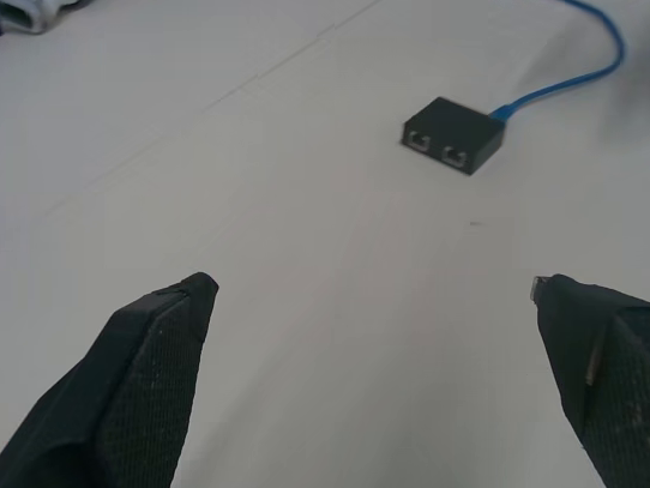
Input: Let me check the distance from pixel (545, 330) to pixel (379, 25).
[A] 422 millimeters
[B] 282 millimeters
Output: [A]
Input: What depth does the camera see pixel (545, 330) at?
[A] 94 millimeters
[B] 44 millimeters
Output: [A]
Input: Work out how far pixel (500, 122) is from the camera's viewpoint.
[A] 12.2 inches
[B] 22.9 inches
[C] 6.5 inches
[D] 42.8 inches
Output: [A]
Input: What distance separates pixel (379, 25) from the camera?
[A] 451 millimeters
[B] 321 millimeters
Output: [A]
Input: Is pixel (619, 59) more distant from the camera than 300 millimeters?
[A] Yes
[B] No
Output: [A]
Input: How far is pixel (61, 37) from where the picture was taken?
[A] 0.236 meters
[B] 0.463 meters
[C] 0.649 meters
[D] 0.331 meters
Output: [B]
